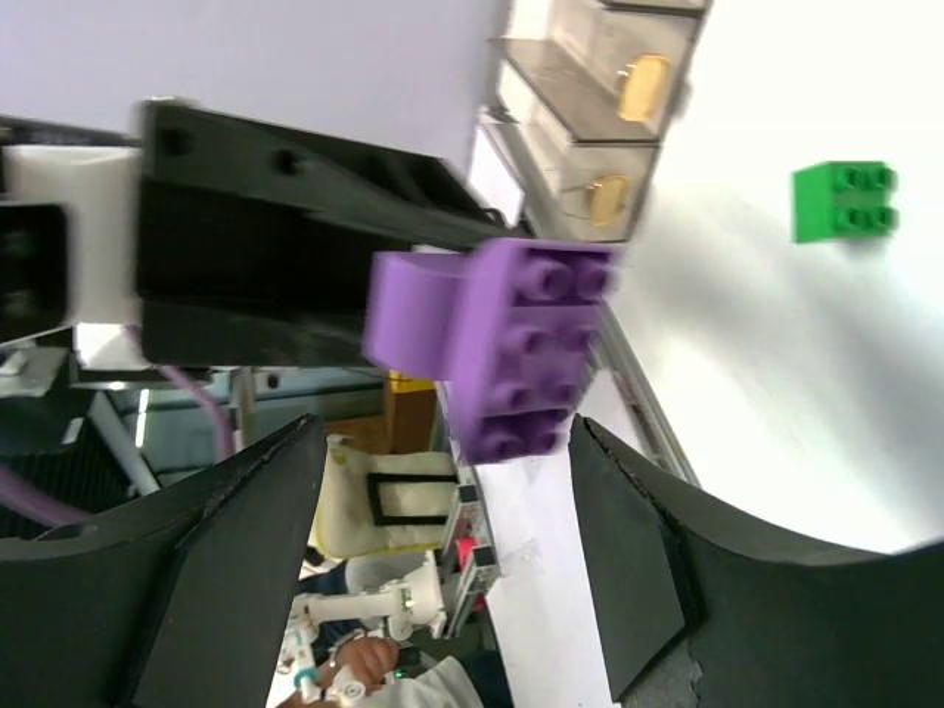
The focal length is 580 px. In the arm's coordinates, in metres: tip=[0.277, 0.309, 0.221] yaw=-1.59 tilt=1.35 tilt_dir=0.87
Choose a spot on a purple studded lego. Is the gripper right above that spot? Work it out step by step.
Purple studded lego: pixel (499, 320)
Where the gripper would land: (483, 424)
Offset right in the image ≈ 0.009 m
Offset up in the image ≈ 0.029 m
Image right, in the arm's axes = (cos(yaw), sin(yaw)) = (cos(-1.59), sin(-1.59)) = (-0.019, -1.000)
Image up, in the arm's axes = (-sin(yaw), cos(yaw)) = (1.000, -0.019)
Move = offset right · image right + offset up · image up = 0.009 · (-0.019, -1.000) + 0.029 · (1.000, -0.019) = (0.029, -0.010) m
Target = tip + move = (0.277, 0.309) + (0.029, -0.010) = (0.306, 0.299) m
Length of the move = √(0.029² + (-0.010)²) = 0.031 m
Lined up (within 0.02 m)? 0.031 ≥ 0.02, so no
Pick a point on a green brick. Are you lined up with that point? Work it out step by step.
Green brick: pixel (841, 198)
Where the gripper would land: (483, 424)
Offset right in the image ≈ -0.057 m (measured in the arm's xy plane; from this camera angle, the point appears right of the landing spot)
Offset up in the image ≈ 0.065 m
Image right, in the arm's axes = (cos(yaw), sin(yaw)) = (cos(-1.59), sin(-1.59)) = (-0.019, -1.000)
Image up, in the arm's axes = (-sin(yaw), cos(yaw)) = (1.000, -0.019)
Move = offset right · image right + offset up · image up = -0.057 · (-0.019, -1.000) + 0.065 · (1.000, -0.019) = (0.066, 0.056) m
Target = tip + move = (0.277, 0.309) + (0.066, 0.056) = (0.343, 0.365) m
Length of the move = √(0.066² + 0.056²) = 0.087 m
Lined up (within 0.02 m)? 0.087 ≥ 0.02, so no
